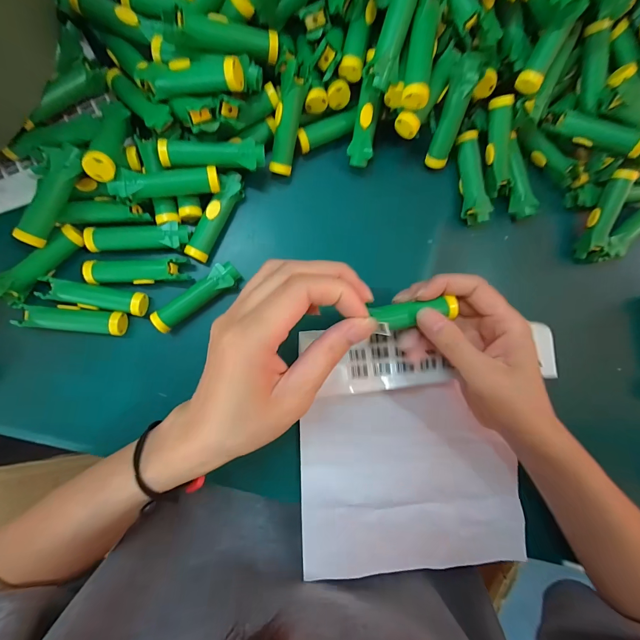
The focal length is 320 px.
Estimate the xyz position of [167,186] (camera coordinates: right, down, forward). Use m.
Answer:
(-0.125, -0.109, 0.263)

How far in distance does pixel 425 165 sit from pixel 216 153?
0.19m

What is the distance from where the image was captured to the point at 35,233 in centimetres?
24.8

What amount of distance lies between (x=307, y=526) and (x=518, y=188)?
36.7 cm

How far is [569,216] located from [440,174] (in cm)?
14.3

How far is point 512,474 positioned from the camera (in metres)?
0.31

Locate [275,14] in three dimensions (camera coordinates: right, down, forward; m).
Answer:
(-0.034, -0.232, 0.244)

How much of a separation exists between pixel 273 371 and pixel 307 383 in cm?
2.1

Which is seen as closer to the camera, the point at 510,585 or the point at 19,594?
the point at 19,594

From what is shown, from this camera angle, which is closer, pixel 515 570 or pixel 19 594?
pixel 19 594

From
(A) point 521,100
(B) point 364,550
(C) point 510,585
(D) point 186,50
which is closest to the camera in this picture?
(D) point 186,50

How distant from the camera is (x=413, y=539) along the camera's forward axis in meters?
0.31

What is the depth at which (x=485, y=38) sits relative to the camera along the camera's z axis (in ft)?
0.81

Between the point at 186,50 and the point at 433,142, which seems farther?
the point at 433,142

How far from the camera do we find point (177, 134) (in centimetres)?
26.1

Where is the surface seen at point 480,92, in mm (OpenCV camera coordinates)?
(138, -194, 275)

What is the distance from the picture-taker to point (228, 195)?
276mm

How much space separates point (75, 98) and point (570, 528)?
537mm

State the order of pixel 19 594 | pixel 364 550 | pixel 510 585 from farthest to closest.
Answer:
pixel 510 585 > pixel 364 550 > pixel 19 594

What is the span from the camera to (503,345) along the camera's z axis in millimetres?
219

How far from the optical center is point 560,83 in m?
0.29

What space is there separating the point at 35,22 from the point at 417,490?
518mm

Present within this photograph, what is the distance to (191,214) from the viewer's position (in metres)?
0.27
